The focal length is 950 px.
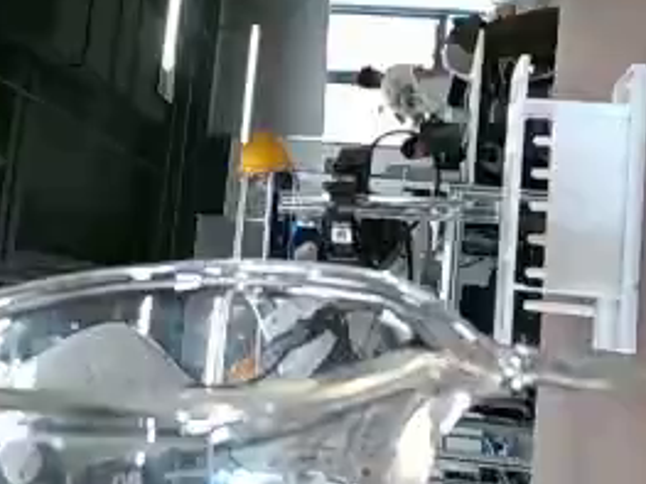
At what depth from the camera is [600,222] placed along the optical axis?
2.421 ft

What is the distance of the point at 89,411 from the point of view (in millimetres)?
109

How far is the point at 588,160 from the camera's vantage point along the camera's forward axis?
741mm

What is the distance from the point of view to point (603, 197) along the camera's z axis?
0.738 metres

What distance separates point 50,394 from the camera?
11.1 cm

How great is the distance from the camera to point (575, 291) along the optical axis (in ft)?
2.431

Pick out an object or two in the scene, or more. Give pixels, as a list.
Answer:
- beaker [197, 477]

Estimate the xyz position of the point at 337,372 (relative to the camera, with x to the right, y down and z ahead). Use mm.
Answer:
(2, 16, 118)

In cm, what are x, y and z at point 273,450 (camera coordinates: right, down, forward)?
(-0.6, 2.4, 11.3)

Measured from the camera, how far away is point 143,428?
110mm

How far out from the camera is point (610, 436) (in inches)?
30.84
